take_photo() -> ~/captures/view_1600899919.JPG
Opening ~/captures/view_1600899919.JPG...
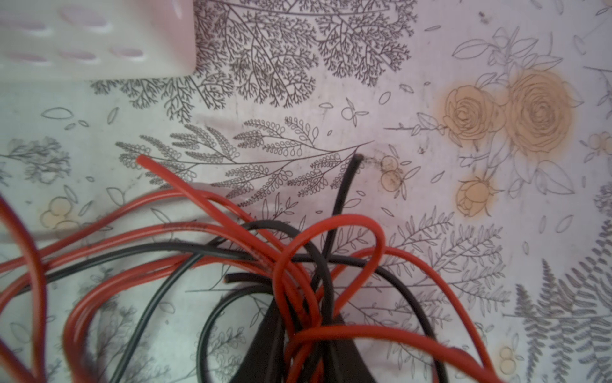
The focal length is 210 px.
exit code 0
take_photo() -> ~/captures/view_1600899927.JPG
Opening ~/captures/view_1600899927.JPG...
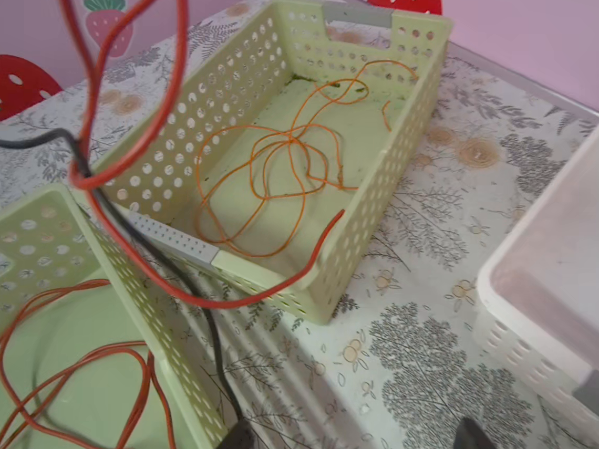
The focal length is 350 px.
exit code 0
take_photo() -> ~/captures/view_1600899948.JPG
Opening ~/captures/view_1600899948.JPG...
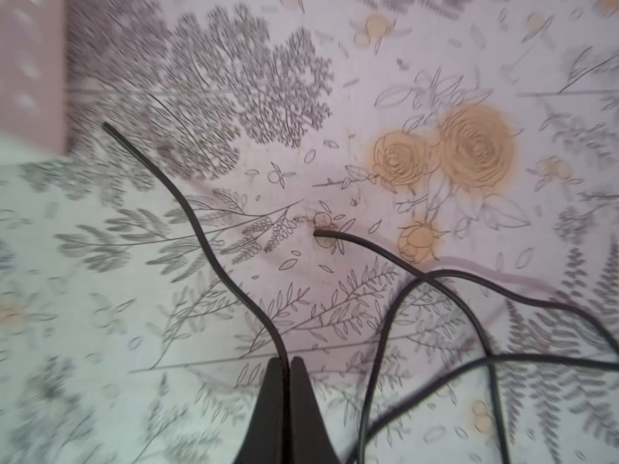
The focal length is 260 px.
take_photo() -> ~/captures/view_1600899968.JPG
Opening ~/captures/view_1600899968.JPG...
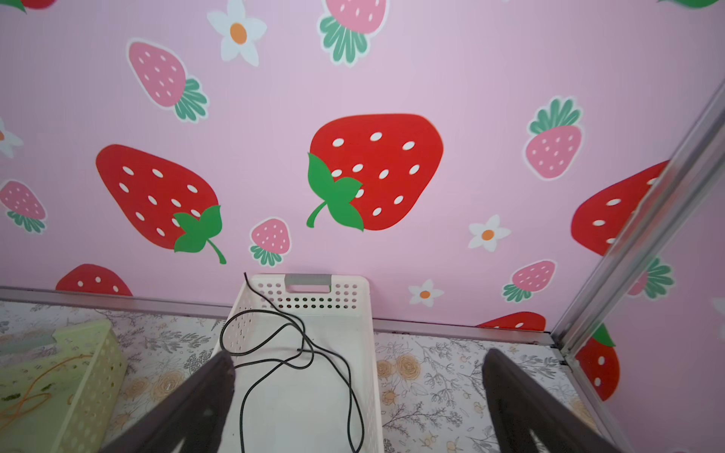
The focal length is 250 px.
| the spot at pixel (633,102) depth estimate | 28.9 centimetres |
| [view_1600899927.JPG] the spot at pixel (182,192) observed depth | 37.2 centimetres |
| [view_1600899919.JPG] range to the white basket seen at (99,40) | 6.4 centimetres |
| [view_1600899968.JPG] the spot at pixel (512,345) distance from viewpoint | 44.6 centimetres |
